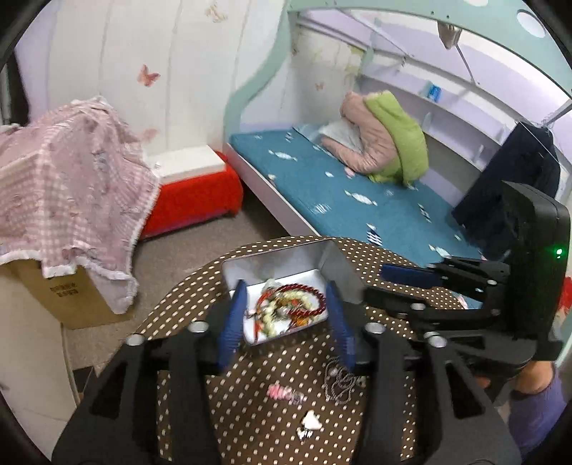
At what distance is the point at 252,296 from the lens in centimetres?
26.5

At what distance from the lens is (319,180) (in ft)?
3.61

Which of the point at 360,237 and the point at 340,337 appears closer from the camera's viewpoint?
the point at 340,337

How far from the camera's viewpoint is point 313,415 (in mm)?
166

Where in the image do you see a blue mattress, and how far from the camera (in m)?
(340, 200), 0.996 m

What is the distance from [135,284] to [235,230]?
2.330 feet

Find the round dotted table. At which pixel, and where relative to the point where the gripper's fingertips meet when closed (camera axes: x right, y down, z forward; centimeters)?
(200, 283), offset (-11.1, 3.4, 13.5)

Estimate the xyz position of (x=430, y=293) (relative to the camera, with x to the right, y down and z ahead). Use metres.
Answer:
(0.257, 0.112, 0.319)

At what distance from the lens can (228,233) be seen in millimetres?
1292

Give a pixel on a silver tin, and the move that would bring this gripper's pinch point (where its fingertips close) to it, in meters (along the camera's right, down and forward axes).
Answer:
(279, 259), offset (-0.008, 0.000, 0.127)

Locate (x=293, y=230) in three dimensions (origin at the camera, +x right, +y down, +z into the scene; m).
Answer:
(0.033, 0.001, 0.965)

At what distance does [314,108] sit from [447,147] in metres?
1.07

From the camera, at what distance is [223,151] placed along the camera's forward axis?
1.38m

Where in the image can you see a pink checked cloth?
(68, 179)

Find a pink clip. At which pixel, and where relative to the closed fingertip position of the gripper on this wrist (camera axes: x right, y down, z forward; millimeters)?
(281, 393), offset (-4, 135, 51)

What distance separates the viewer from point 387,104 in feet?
3.56

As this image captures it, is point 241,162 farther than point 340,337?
Yes

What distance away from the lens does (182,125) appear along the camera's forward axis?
3.614ft

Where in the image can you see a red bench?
(193, 200)

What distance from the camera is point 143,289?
898 millimetres

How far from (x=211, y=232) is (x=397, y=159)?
1.19 meters

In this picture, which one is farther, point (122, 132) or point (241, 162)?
point (241, 162)

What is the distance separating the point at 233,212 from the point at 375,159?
92.7cm
